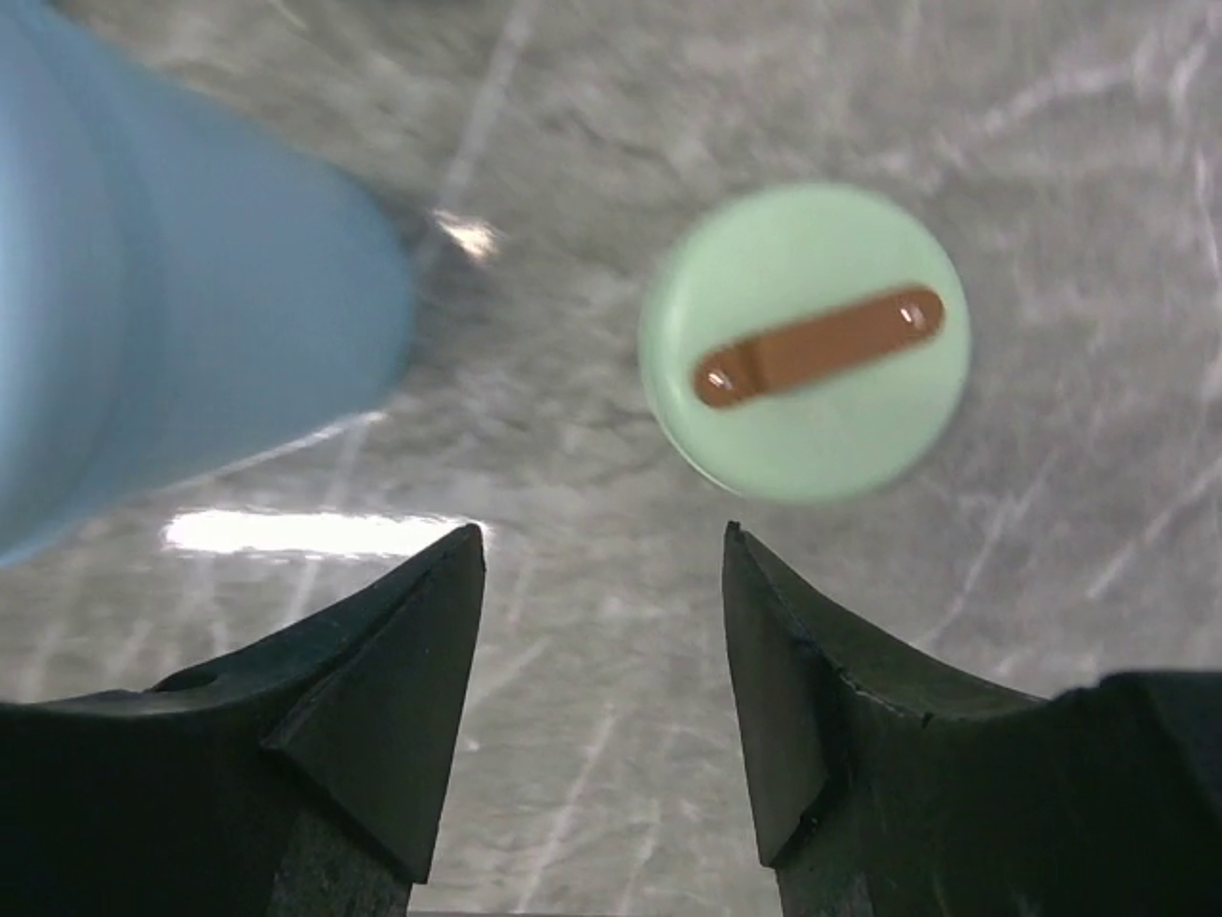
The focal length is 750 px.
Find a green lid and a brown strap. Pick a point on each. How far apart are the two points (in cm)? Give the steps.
Green lid: pixel (802, 411), depth ≈ 24.2 cm
Brown strap: pixel (818, 344), depth ≈ 22.8 cm
Offset across the image ≈ 2.0 cm
Depth offset = 24.2 - 22.8 = 1.4 cm
Distance = √(offset across the image² + depth offset²) = √(2.0² + 1.4²) = 2.4 cm
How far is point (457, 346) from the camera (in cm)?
26.6
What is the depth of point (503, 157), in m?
0.257
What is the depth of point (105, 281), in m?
0.110
